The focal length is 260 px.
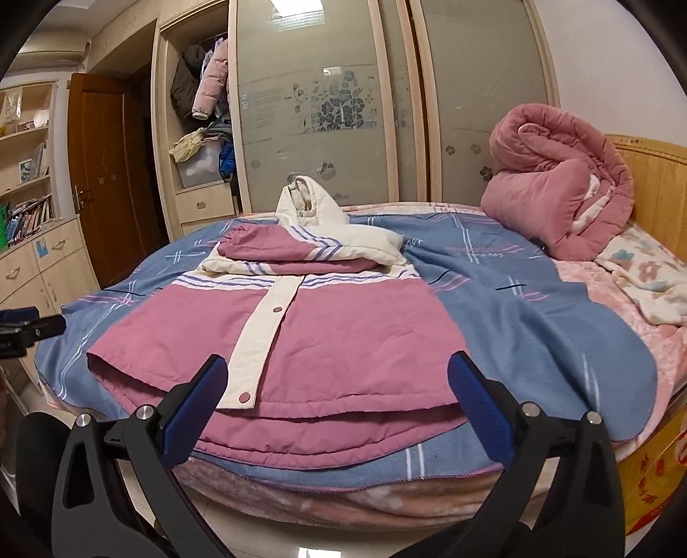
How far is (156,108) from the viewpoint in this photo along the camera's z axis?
3.520ft

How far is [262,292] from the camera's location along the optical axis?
477 mm

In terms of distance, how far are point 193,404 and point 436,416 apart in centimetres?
24.9

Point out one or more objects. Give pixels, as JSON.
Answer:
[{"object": "bed", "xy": [536, 300]}, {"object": "frosted wardrobe door", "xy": [300, 4]}]

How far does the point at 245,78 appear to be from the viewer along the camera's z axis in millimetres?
1026

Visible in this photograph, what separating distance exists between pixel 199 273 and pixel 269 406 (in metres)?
0.41

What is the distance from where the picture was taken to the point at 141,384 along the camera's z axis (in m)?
0.27

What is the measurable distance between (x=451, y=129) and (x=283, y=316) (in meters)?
1.24

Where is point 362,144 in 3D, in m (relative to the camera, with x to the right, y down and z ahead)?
(0.112, -0.664, 1.167)

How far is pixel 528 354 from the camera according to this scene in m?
0.28

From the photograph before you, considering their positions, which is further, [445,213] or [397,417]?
[445,213]

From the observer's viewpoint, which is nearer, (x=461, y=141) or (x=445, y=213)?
(x=445, y=213)

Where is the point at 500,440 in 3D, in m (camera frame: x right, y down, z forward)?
(0.051, 0.051, 0.061)

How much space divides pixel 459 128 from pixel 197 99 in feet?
4.65

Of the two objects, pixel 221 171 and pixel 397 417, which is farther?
pixel 221 171

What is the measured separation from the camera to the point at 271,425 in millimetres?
248

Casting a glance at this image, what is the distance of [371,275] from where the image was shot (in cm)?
50.7

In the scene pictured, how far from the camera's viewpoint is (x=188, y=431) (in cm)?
6.9
